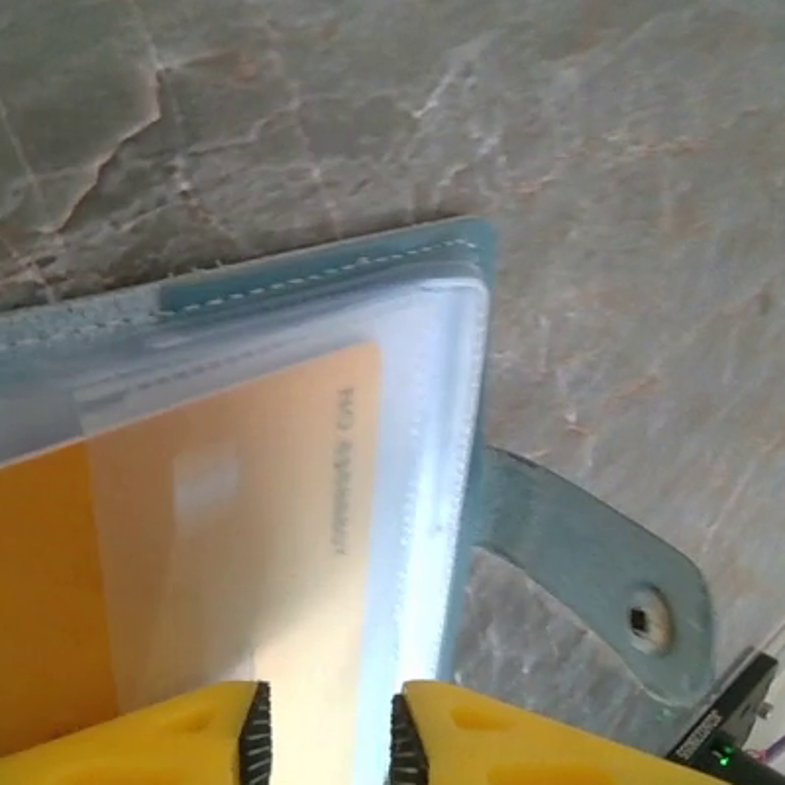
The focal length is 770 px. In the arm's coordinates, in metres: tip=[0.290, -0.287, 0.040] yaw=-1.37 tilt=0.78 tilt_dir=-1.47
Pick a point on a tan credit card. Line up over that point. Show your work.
Tan credit card: pixel (148, 560)
Spot straight below the gripper: (264, 661)
Offset right in the image: about -0.013 m
Offset up in the image: about 0.025 m
Image right, in the arm's axes = (cos(yaw), sin(yaw)) = (cos(-1.37), sin(-1.37)) = (0.199, -0.980)
Image up, in the arm's axes = (-sin(yaw), cos(yaw)) = (0.980, 0.199)
Move = offset right * image right + offset up * image up = -0.013 * (0.199, -0.980) + 0.025 * (0.980, 0.199) = (0.022, 0.018) m
Target = tip + move = (0.290, -0.287) + (0.022, 0.018) = (0.312, -0.269) m
Length of the move = sqrt(0.022^2 + 0.018^2) = 0.028 m
Lined up before the move (within 0.02 m)? 0.028 >= 0.02, so no
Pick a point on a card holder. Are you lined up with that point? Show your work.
Card holder: pixel (240, 428)
Spot straight below the gripper: (264, 661)
Offset right in the image: about 0.000 m
Offset up in the image: about 0.035 m
Image right, in the arm's axes = (cos(yaw), sin(yaw)) = (cos(-1.37), sin(-1.37)) = (0.199, -0.980)
Image up, in the arm's axes = (-sin(yaw), cos(yaw)) = (0.980, 0.199)
Move = offset right * image right + offset up * image up = 0.000 * (0.199, -0.980) + 0.035 * (0.980, 0.199) = (0.034, 0.007) m
Target = tip + move = (0.290, -0.287) + (0.034, 0.007) = (0.324, -0.280) m
Length of the move = sqrt(0.034^2 + 0.007^2) = 0.035 m
Lined up (within 0.02 m)? 0.035 >= 0.02, so no
